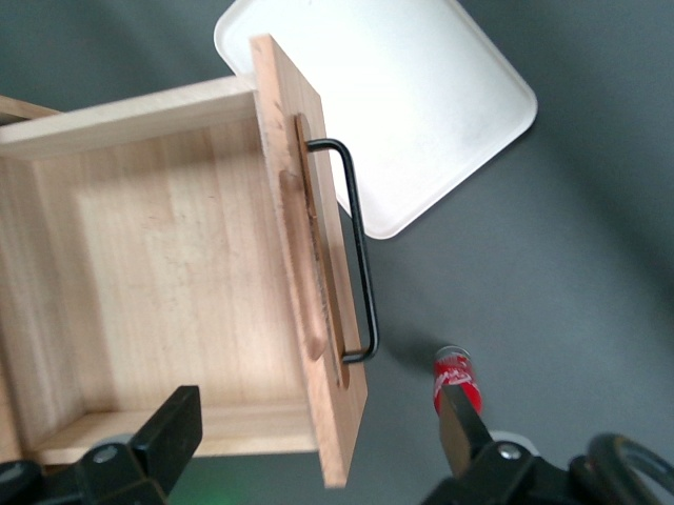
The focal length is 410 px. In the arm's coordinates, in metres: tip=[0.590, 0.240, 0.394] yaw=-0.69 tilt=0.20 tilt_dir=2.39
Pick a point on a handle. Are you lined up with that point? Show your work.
Handle: at (352, 357)
Spot straight below the gripper: (373, 296)
Gap right in the image ≈ -0.014 m
Gap up in the image ≈ -0.044 m
Image right, in the arm's axes = (cos(yaw), sin(yaw)) = (cos(-0.69), sin(-0.69)) = (0.771, -0.637)
Image up, in the arm's axes = (-sin(yaw), cos(yaw)) = (0.637, 0.771)
Move = gap right × image right + gap up × image up = -0.014 × (0.771, -0.637) + (-0.044) × (0.637, 0.771) = (-0.039, -0.025) m
Target = tip + move = (0.590, 0.240) + (-0.039, -0.025) = (0.551, 0.215) m
Distance to move = √((-0.039)² + (-0.025)²) = 0.046 m
Lined up (within 0.02 m)? 0.046 ≥ 0.02, so no
